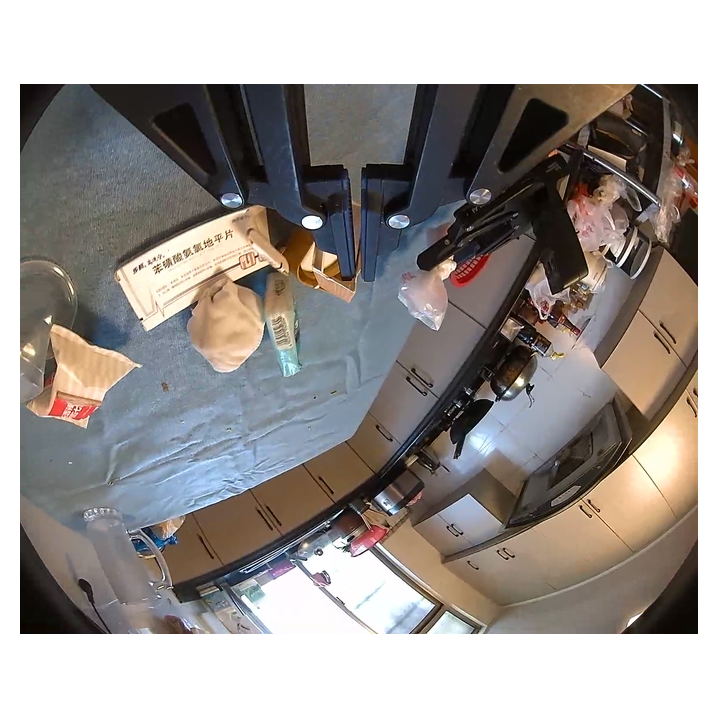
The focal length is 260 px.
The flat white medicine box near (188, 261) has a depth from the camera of 13.1 centimetres.
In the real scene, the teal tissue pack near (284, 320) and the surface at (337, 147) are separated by 14.0 centimetres, point to point.
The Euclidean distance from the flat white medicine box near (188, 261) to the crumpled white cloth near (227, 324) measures 5.0 centimetres.
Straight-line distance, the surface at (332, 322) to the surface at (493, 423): 158.2 centimetres.
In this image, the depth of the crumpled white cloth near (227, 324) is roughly 14.8 centimetres.
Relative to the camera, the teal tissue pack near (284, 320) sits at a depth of 17.4 centimetres.
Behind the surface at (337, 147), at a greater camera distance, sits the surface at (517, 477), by 123.0 centimetres.
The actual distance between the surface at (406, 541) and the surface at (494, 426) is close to 118.4 centimetres.
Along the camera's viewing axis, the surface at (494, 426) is 148.4 centimetres out.
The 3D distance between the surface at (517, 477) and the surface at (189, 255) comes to 198.6 centimetres.
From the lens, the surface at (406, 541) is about 162.7 centimetres away.
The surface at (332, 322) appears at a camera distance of 29.8 centimetres.
